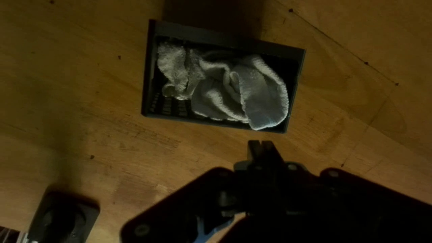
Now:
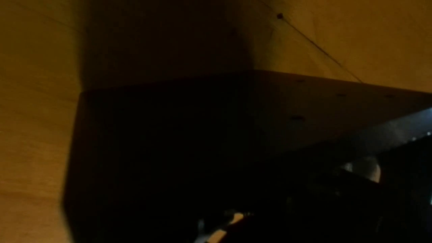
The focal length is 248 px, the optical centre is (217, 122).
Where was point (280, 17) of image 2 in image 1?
[291, 11]
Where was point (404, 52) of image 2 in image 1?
[408, 40]
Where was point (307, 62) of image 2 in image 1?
[311, 41]
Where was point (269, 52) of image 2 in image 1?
[282, 32]
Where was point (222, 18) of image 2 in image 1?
[252, 11]
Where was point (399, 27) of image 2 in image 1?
[400, 20]
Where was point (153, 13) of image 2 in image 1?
[213, 8]
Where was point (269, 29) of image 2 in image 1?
[282, 18]
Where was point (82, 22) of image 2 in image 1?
[180, 12]
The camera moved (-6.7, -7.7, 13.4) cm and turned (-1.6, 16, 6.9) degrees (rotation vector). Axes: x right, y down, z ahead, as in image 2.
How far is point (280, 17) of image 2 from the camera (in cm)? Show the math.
Same point in image 1: (291, 11)
Lens distortion: small
Without the rotation = (291, 11) rotated by (1.6, -16, -6.9) degrees = (207, 3)
Shift in x = 207 - 280 = -73 px
Pixels from centre = 207 - 217 = -10 px
Depth = (focal length * move right - pixels from centre * move ahead) / shift = (248 * (-6.7) - (-10) * 13.4) / (-73) = (-1661.6 - (-134)) / (-73) = -1527.6 / (-73) = 20.9 cm
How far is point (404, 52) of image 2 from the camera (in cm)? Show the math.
Same point in image 1: (408, 40)
Lens distortion: small
Without the rotation = (408, 40) rotated by (1.6, -16, -6.9) degrees = (307, 29)
Shift in x = 307 - 404 = -97 px
Pixels from centre = 307 - 217 = 90 px
Depth = (focal length * move right - pixels from centre * move ahead) / shift = (248 * (-6.7) - 90 * 13.4) / (-97) = (-1661.6 - 1206) / (-97) = -2867.6 / (-97) = 29.6 cm
